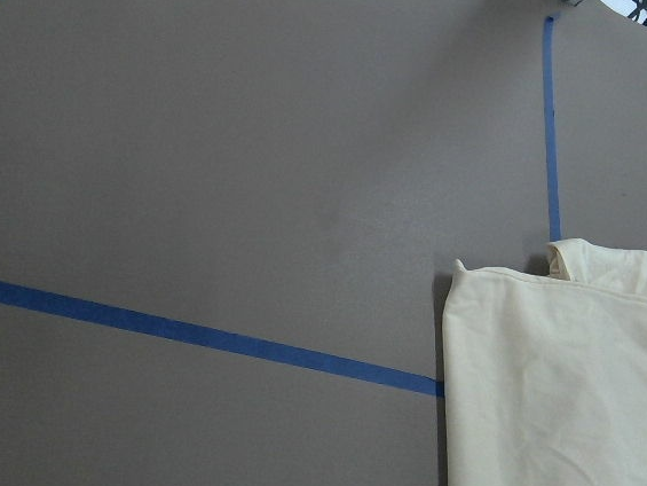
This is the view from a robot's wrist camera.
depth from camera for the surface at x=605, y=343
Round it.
About 36 centimeters from the camera.
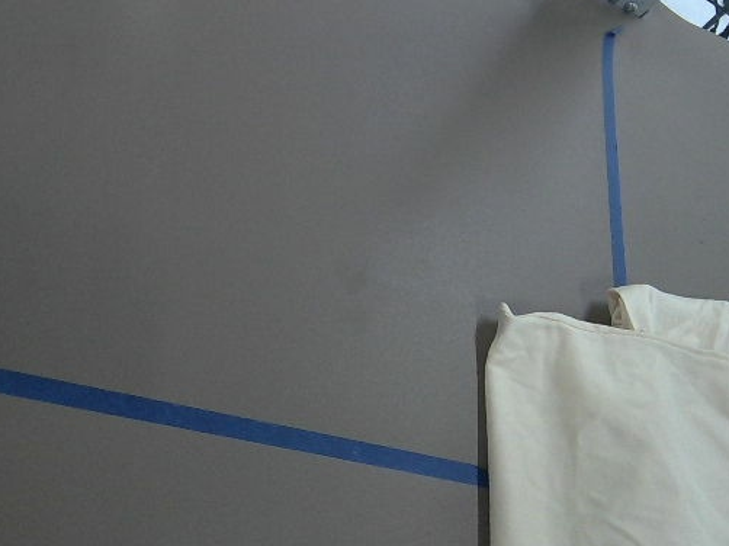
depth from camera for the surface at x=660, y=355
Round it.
About 41 centimeters from the camera.
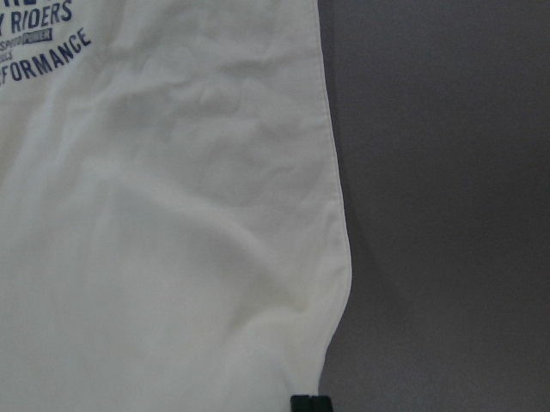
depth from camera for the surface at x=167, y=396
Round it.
About 23 centimeters from the camera.
